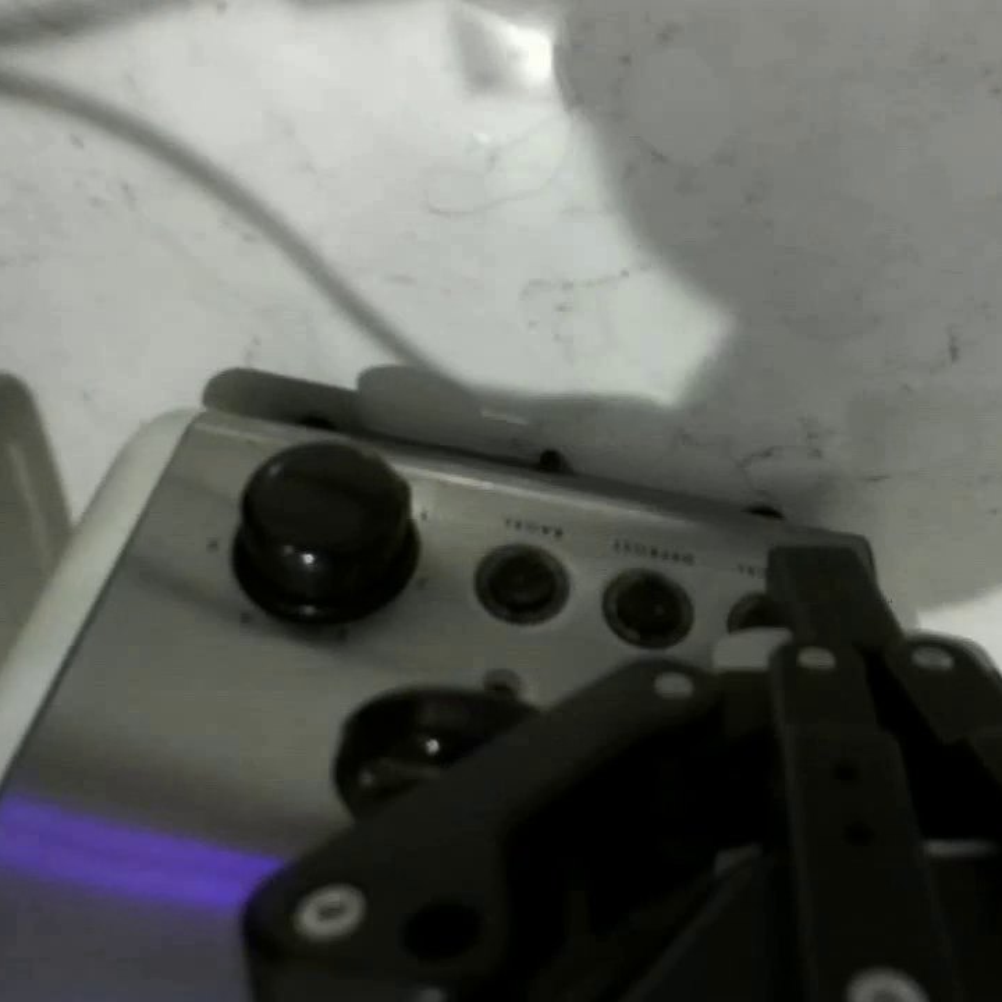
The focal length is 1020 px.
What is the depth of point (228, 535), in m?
0.176
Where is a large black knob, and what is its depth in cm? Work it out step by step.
Pixel: (327, 530)
Endpoints: (318, 624), (336, 443)
Size in pixels = √((336 - 318)² + (624 - 443)²) = 182 px
Actual size ≈ 3.1 cm
Distance from the camera = focal length · actual size / size in pixels = 1020 · 3.1 / 182 = 17.4 cm
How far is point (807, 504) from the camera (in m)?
0.221
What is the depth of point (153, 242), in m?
0.182
